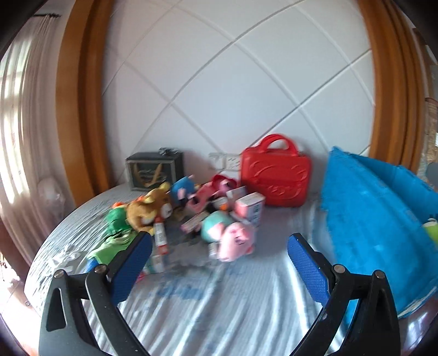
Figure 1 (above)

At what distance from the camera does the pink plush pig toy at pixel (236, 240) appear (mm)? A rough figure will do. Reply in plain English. The pink plush pig toy at pixel (236, 240) is at a depth of 423 millimeters.
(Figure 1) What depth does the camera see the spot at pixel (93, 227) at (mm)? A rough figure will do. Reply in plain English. Relative to the camera, the spot at pixel (93, 227) sits at a depth of 529 millimeters.
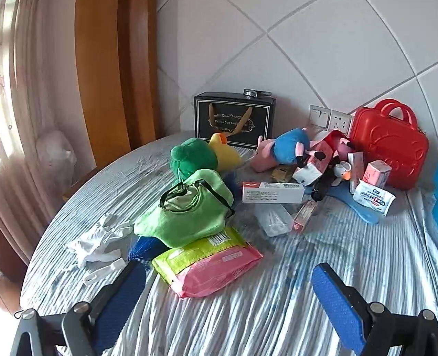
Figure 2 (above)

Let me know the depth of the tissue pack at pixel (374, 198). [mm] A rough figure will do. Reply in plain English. The camera sees the tissue pack at pixel (374, 198) at a depth of 459 millimeters.
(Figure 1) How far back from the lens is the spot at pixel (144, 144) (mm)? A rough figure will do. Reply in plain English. The spot at pixel (144, 144) sits 830 millimeters from the camera.
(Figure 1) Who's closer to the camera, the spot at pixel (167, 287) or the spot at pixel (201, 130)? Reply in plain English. Out of the spot at pixel (167, 287) and the spot at pixel (201, 130), closest to the camera is the spot at pixel (167, 287).
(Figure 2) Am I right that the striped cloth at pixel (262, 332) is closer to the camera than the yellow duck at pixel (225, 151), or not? Yes.
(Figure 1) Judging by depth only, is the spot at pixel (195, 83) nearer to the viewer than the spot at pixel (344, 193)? No.
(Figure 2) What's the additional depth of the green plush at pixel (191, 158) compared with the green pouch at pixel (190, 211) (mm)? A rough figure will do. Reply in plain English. Along the optical axis, the green plush at pixel (191, 158) is offset behind the green pouch at pixel (190, 211) by 93 millimeters.
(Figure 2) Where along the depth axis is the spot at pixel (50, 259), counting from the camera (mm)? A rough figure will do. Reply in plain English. Relative to the camera, the spot at pixel (50, 259) sits at a depth of 331 millimeters.
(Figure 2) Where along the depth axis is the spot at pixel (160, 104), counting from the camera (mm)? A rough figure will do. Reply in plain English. The camera is separated from the spot at pixel (160, 104) by 907 millimeters.
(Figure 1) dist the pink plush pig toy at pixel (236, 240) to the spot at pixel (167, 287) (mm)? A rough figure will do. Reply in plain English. A straight line from the pink plush pig toy at pixel (236, 240) to the spot at pixel (167, 287) would be 221 millimeters long.
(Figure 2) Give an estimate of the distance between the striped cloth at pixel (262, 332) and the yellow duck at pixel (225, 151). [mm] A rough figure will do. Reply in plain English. The segment joining the striped cloth at pixel (262, 332) and the yellow duck at pixel (225, 151) has a length of 428 millimeters.
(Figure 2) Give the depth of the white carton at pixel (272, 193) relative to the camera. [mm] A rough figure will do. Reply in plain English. The white carton at pixel (272, 193) is at a depth of 435 millimeters.
